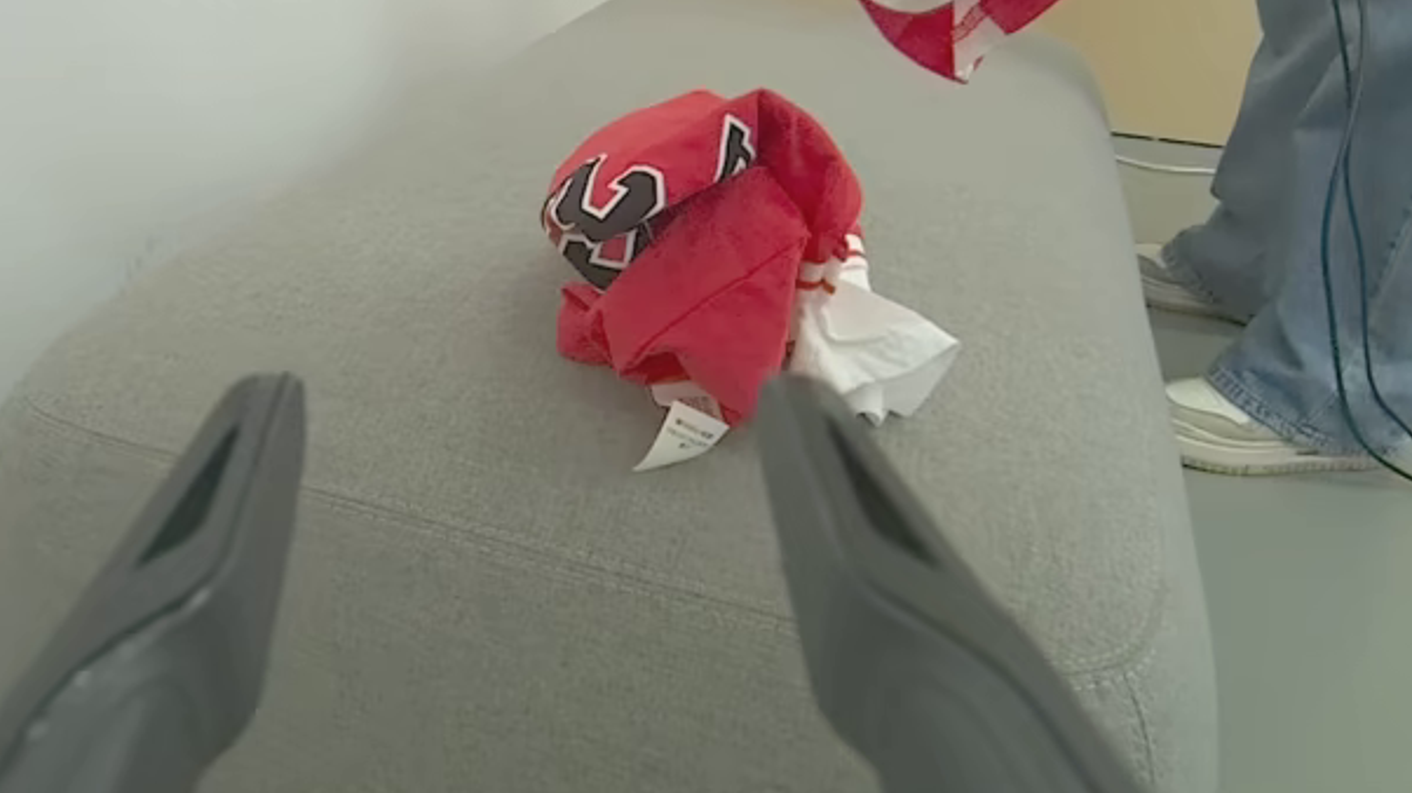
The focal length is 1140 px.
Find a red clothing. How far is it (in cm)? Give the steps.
Location: (697, 214)
Endpoints: (635, 381), (751, 94)
Size in the image = sqrt((751 - 635)**2 + (381 - 94)**2) = 310 px
Real size ~ 12.6 cm
Depth = focal length * real size / size in the image = 1140 * 12.6 / 310 = 46.3 cm
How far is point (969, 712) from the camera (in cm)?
7.2
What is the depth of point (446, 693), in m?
0.479
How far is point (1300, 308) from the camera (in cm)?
108.7
